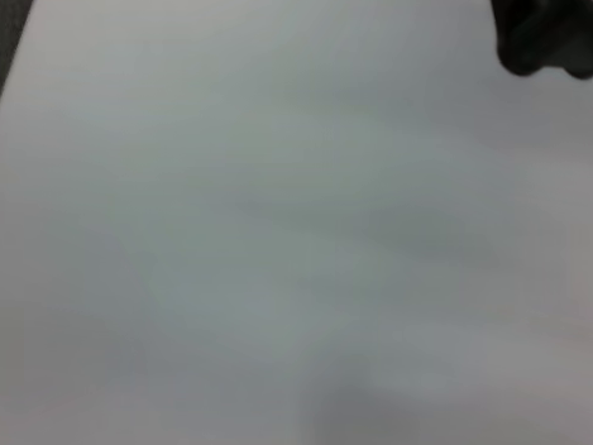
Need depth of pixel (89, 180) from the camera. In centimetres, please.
23.2 cm

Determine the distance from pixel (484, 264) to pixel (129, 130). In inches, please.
4.6 in

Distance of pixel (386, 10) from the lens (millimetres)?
256 mm

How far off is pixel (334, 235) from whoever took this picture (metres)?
0.233 m

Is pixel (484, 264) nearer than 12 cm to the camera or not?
no

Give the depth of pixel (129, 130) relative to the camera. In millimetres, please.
237 mm

